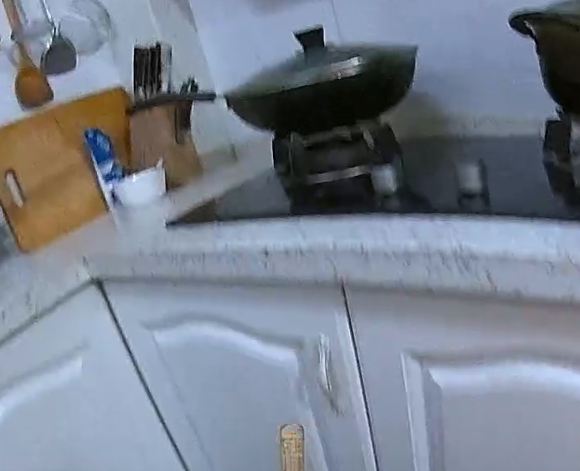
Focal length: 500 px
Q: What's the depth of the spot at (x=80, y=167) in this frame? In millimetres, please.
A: Approx. 1040 millimetres.
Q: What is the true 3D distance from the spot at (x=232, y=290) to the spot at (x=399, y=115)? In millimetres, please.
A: Approx. 582 millimetres.
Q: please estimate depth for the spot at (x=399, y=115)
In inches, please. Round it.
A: Approx. 39 inches.
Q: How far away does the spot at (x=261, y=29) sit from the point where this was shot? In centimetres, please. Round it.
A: Approx. 108 centimetres.
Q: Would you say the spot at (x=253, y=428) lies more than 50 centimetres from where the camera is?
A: Yes.
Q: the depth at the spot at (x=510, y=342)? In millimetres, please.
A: Approx. 432 millimetres.
